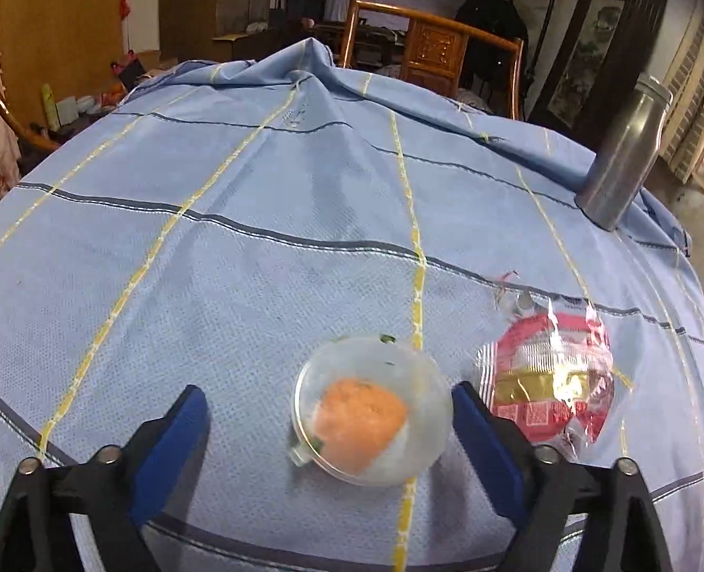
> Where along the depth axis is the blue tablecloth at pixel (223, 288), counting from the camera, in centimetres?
15.6 cm
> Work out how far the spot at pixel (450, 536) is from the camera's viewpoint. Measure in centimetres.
9.5 cm
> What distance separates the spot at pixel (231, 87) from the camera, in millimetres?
388 mm
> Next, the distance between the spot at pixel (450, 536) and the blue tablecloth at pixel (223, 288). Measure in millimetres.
156 mm
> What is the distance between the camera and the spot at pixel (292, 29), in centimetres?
236.9 cm
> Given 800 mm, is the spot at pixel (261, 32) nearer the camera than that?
no
